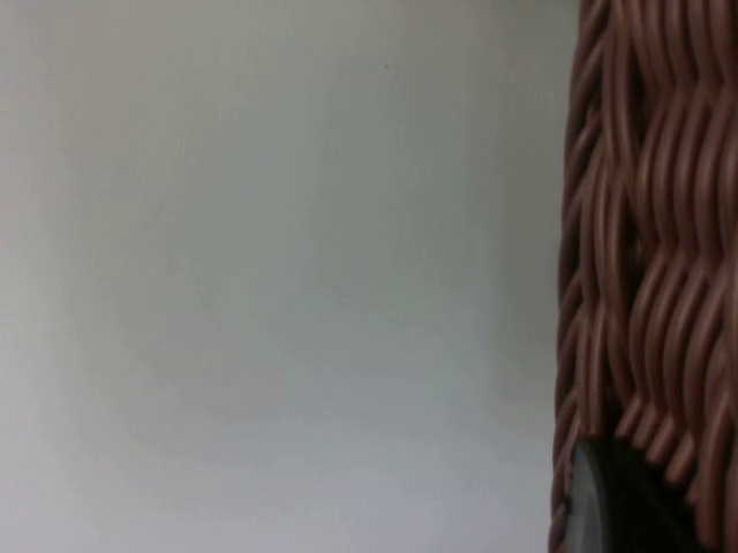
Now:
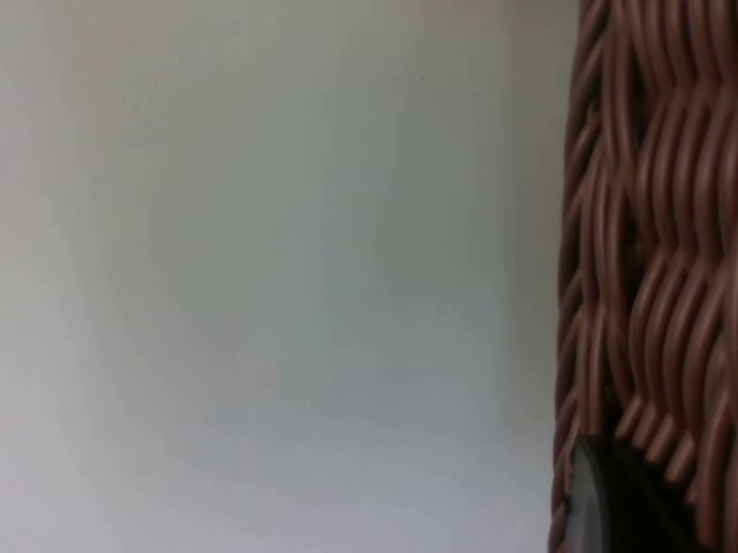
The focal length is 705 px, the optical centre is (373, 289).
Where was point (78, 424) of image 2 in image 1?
[31, 416]
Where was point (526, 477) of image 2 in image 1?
[488, 469]
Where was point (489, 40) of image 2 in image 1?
[454, 31]
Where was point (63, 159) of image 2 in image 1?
[15, 143]
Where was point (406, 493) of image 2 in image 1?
[368, 485]
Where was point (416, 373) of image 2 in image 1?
[380, 365]
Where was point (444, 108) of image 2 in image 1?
[409, 98]
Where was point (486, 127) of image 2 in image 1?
[451, 118]
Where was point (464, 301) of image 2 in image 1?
[427, 292]
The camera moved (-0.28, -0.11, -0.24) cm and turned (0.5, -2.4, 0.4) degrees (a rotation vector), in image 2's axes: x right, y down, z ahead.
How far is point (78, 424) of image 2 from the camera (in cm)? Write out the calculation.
Same point in image 1: (31, 416)
Lens distortion: small
With the camera's turn undone = (31, 416) rotated by (-0.5, 2.4, -0.4) degrees = (67, 422)
Parallax in x = 67 − 78 = -11 px
Pixels from centre = 67 − 373 = -306 px
Depth = (focal length × move right − pixels from centre × move ahead) / parallax = (705 × (-0.28) − (-306) × (-0.24)) / (-11) = (-197.4 − 73.44) / (-11) = -270.84 / (-11) = 24.6 cm
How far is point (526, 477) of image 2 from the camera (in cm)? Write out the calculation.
Same point in image 1: (488, 469)
Lens distortion: small
With the camera's turn undone = (488, 469) rotated by (-0.5, 2.4, -0.4) degrees = (520, 476)
Parallax in x = 520 − 526 = -6 px, too small to triangulate
Estimated depth ≈ 31.7 cm
